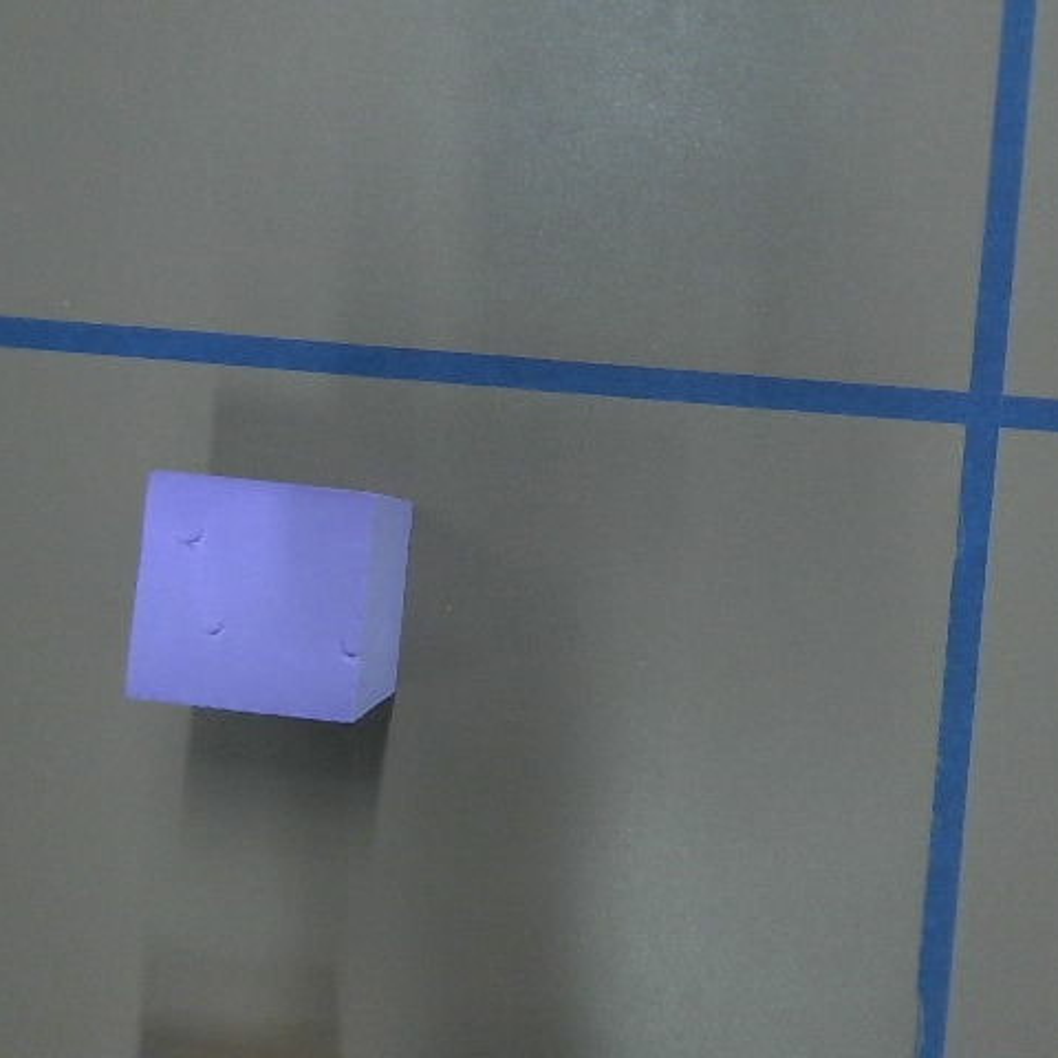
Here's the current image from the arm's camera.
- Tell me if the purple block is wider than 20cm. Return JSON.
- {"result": false}
